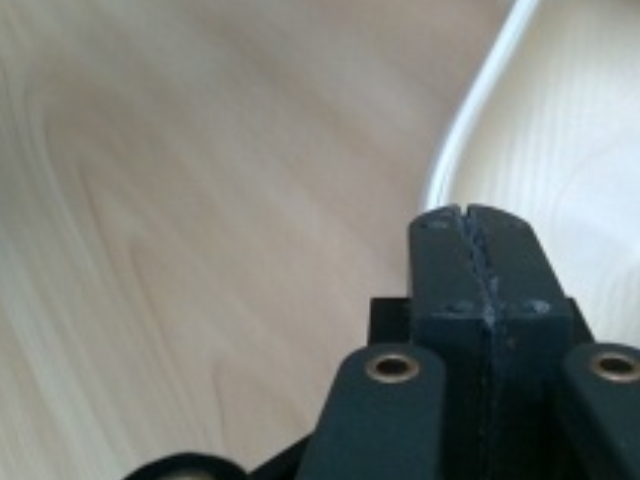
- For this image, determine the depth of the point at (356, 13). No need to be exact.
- About 26 cm.
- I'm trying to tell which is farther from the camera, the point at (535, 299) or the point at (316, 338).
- The more distant is the point at (316, 338).
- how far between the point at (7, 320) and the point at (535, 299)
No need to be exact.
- They're about 20 cm apart.
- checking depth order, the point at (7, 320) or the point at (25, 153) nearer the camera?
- The point at (7, 320) is closer to the camera.
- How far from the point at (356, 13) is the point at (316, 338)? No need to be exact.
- About 14 cm.
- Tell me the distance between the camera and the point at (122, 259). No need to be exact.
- I'd say 23 cm.
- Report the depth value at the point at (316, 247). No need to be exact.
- That's 21 cm.
